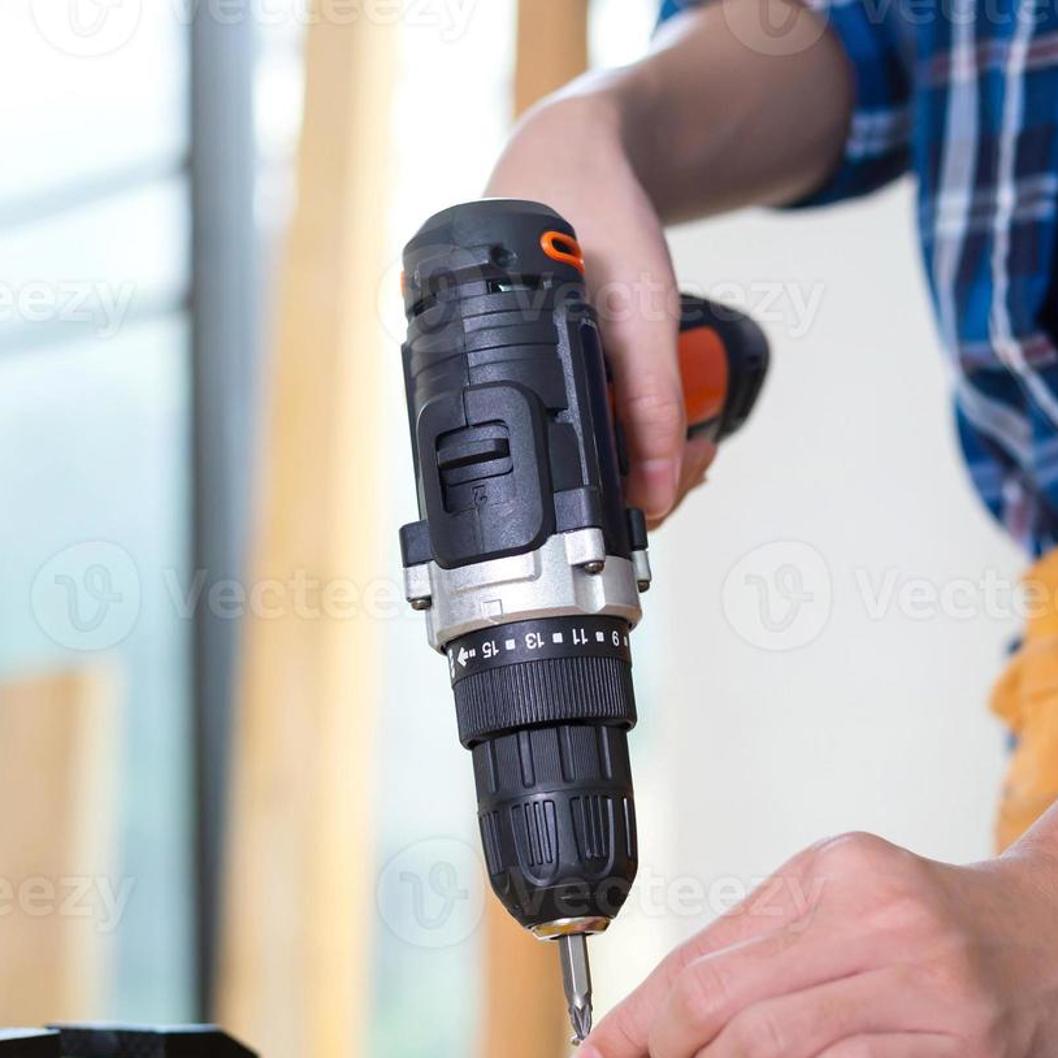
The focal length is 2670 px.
Query: From where this photo was taken, how far away is the cordless drill near (538, 549) (inches)? Answer in a sentence.
Result: The depth is 30.2 inches.
Query: depth of pixel (454, 391)
Use inches. Tell me briefly.
Result: 30.7 inches or so.
Query: Work out how far pixel (1000, 265) is from the camera's viewpoint. Use inches. Tell me briefly.
Result: Roughly 35.9 inches from the viewpoint.
Query: What distance is pixel (485, 577) from the camera at (inches)? Tell me briefly.
Result: 30.4 inches from the camera.
